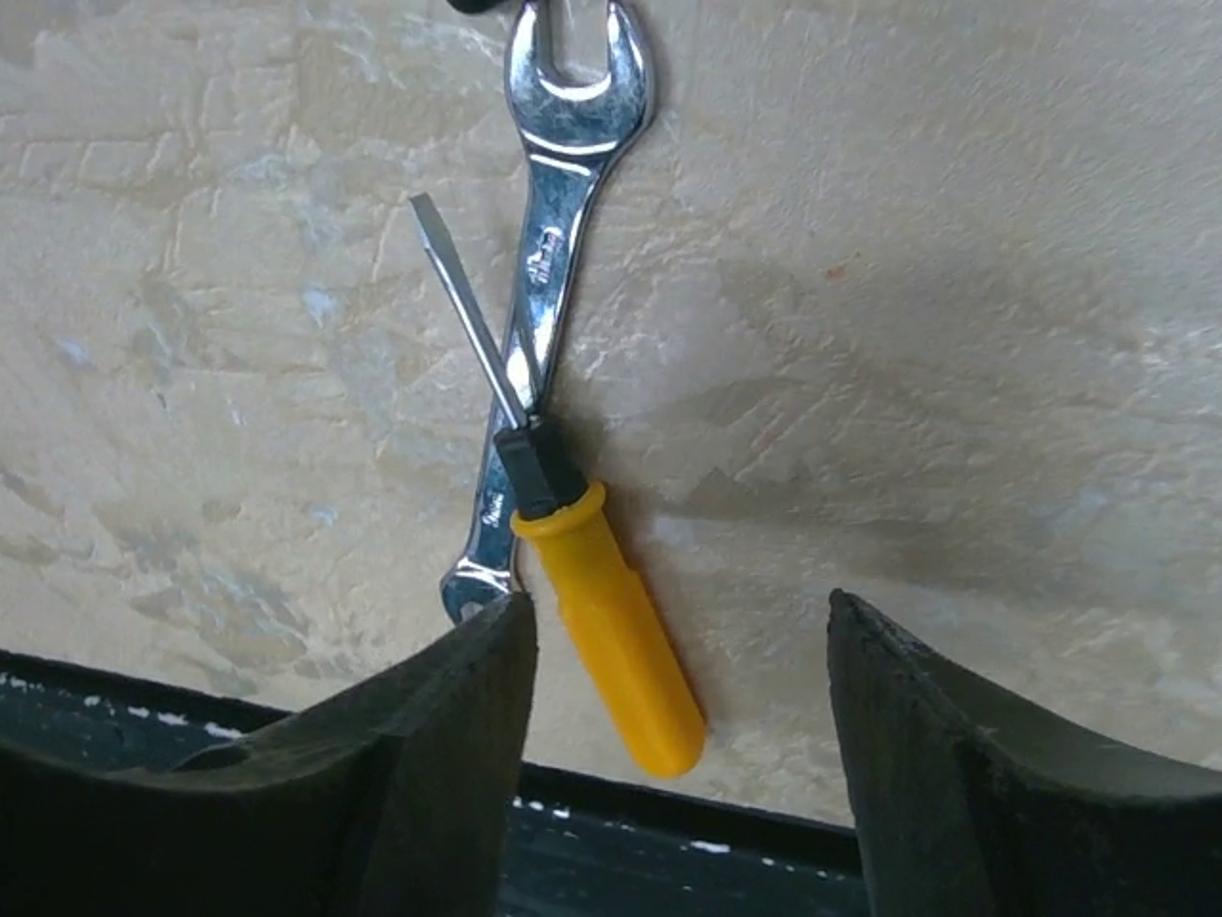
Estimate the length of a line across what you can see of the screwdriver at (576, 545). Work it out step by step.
Physical size ≈ 12.6 cm
Edge pixels: (416, 224), (688, 768)
Size in pixels = √((688 - 416)² + (768 - 224)²) = 608 px
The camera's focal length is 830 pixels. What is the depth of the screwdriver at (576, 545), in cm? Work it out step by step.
Distance = focal length · physical size / size in pixels = 830 · 12.6 / 608 = 17.2 cm
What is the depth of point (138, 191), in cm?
16.8
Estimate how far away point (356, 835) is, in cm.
7.0
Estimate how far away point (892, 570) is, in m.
0.16
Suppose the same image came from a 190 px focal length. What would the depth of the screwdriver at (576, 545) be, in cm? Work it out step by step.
Distance = focal length · physical size / size in pixels = 190 · 12.6 / 608 = 3.9 cm
